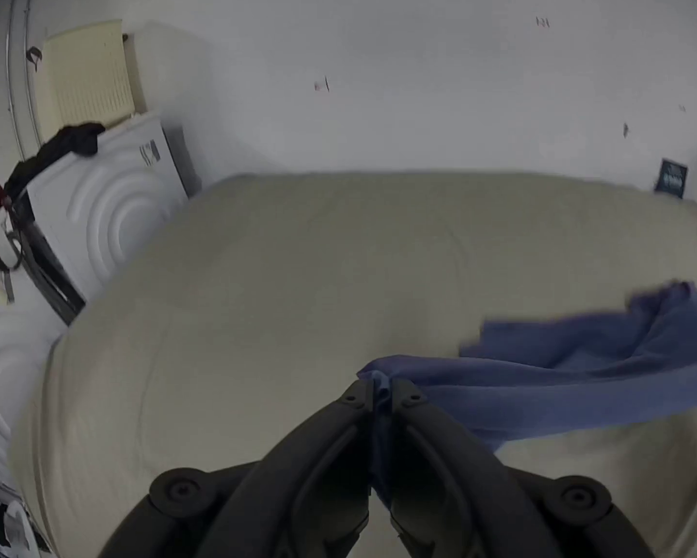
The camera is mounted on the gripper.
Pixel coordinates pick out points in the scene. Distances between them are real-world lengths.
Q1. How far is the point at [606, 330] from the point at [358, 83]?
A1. 32.0 inches

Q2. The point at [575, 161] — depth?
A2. 23.7 inches

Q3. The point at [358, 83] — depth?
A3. 26.0 inches

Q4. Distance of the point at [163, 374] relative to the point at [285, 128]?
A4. 31.2 inches

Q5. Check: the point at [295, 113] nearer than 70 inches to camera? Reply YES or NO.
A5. YES

